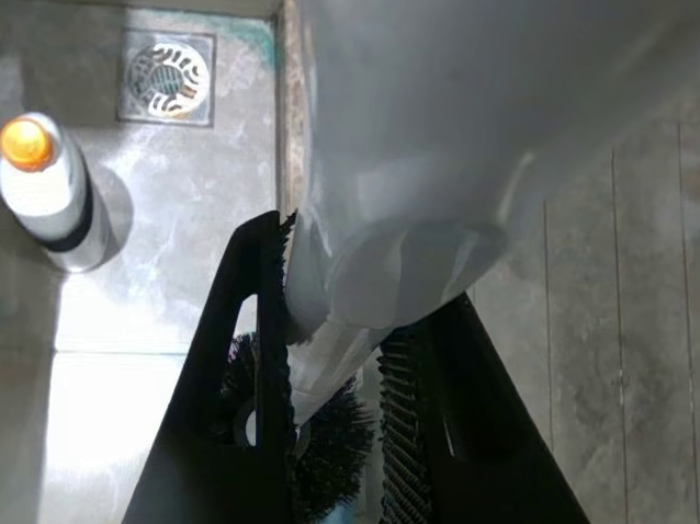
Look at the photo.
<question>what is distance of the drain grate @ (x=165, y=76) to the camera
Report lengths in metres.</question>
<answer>0.756 m</answer>
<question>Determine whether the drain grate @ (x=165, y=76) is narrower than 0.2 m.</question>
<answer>Yes</answer>
